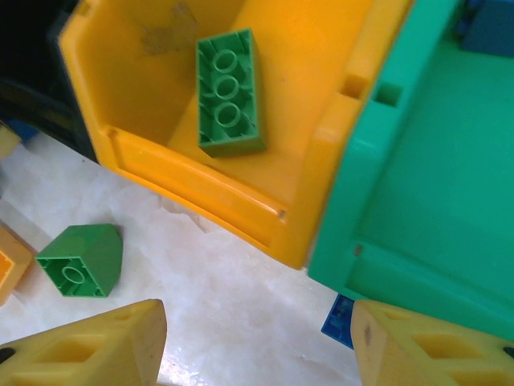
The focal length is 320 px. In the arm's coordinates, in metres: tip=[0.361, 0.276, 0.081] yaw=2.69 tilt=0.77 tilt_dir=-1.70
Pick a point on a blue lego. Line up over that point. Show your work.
Blue lego: at (336, 327)
Going straight down, the gripper lands at: (299, 302)
Gap right in the image ≈ 0.019 m
Gap up in the image ≈ -0.009 m
Image right, in the arm's axes = (cos(yaw), sin(yaw)) = (cos(2.69), sin(2.69)) = (-0.900, 0.436)
Image up, in the arm's axes = (-sin(yaw), cos(yaw)) = (-0.436, -0.900)
Move = gap right × image right + gap up × image up = 0.019 × (-0.900, 0.436) + (-0.009) × (-0.436, -0.900) = (-0.013, 0.016) m
Goal = tip + move = (0.361, 0.276) + (-0.013, 0.016) = (0.348, 0.292) m
Distance to move = √((-0.013)² + 0.016²) = 0.021 m
Lined up already (within 0.02 m)? 0.021 ≥ 0.02, so no
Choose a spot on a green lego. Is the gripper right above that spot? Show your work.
Green lego: at (81, 260)
Going straight down, the gripper lands at: (299, 302)
Gap right in the image ≈ -0.108 m
Gap up in the image ≈ 0.020 m
Image right, in the arm's axes = (cos(yaw), sin(yaw)) = (cos(2.69), sin(2.69)) = (-0.900, 0.436)
Image up, in the arm's axes = (-sin(yaw), cos(yaw)) = (-0.436, -0.900)
Move = gap right × image right + gap up × image up = -0.108 × (-0.900, 0.436) + 0.020 × (-0.436, -0.900) = (0.088, -0.065) m
Goal = tip + move = (0.361, 0.276) + (0.088, -0.065) = (0.449, 0.211) m
Distance to move = √(0.088² + (-0.065)²) = 0.109 m
Lined up (within 0.02 m)? 0.109 ≥ 0.02, so no
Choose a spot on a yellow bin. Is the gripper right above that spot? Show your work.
Yellow bin: at (129, 55)
Going straight down, the gripper lands at: (299, 302)
Gap right in the image ≈ -0.066 m
Gap up in the image ≈ 0.113 m
Image right, in the arm's axes = (cos(yaw), sin(yaw)) = (cos(2.69), sin(2.69)) = (-0.900, 0.436)
Image up, in the arm's axes = (-sin(yaw), cos(yaw)) = (-0.436, -0.900)
Move = gap right × image right + gap up × image up = -0.066 × (-0.900, 0.436) + 0.113 × (-0.436, -0.900) = (0.010, -0.130) m
Goal = tip + move = (0.361, 0.276) + (0.010, -0.130) = (0.371, 0.146) m
Distance to move = √(0.010² + (-0.130)²) = 0.130 m
Lined up (within 0.02 m)? 0.130 ≥ 0.02, so no
